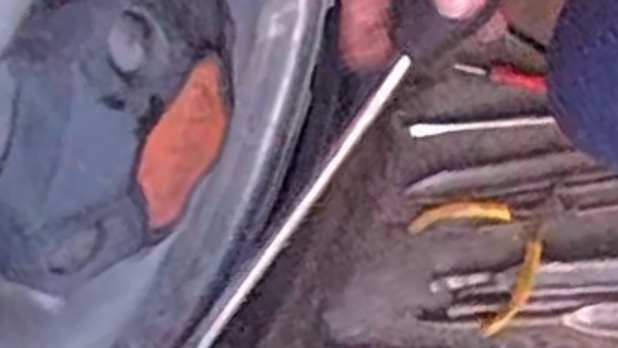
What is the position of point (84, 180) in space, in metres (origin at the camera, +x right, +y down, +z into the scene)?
(-0.071, 0.002, 0.349)

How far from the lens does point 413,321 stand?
2.103ft

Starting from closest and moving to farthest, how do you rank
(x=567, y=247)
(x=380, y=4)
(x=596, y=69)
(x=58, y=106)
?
(x=58, y=106)
(x=380, y=4)
(x=596, y=69)
(x=567, y=247)

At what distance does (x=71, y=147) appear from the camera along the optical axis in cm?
34.4

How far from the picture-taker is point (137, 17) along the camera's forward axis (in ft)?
1.148

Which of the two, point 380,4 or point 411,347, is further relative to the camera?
point 411,347

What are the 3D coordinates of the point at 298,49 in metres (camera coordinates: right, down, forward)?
(-0.005, -0.061, 0.523)

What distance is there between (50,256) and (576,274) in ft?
1.179

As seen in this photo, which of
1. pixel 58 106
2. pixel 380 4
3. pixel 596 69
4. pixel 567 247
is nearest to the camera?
pixel 58 106

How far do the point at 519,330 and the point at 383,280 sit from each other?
0.086 m

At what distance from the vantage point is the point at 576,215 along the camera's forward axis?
24.96 inches

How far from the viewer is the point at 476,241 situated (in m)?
0.652

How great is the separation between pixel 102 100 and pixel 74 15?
2.7cm

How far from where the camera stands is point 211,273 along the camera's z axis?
1.727ft

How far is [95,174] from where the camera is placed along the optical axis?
0.350m

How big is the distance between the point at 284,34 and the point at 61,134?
0.196m

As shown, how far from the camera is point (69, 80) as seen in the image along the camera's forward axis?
33.6 centimetres

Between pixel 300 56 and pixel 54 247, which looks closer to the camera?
pixel 54 247

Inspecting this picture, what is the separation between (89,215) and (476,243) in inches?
13.42

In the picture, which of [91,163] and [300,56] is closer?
[91,163]

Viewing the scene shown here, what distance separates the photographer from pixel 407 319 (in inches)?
25.25

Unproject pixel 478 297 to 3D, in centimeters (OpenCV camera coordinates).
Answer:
(10.1, 7.3, 63.3)

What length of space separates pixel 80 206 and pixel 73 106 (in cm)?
3.4
